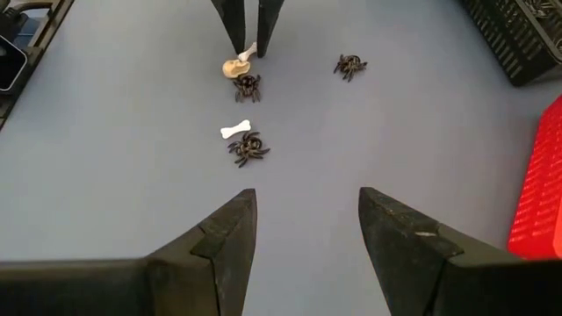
1. If someone said the black spider seen at (349, 65) is to the right of the white bone seen at (242, 127) in this photo, would they be right?
(A) yes
(B) no
A
2. Suppose a light puff of air blows the black spider seen at (349, 65) slightly toward the camera's right. Do the black spider seen at (349, 65) and the white bone seen at (242, 127) end up further apart or closer together?
(A) closer together
(B) further apart
B
3. When a scanner sweeps this picture from top to bottom, does it reach the white bone seen at (242, 127) later than the black spider seen at (349, 65)?
(A) no
(B) yes
B
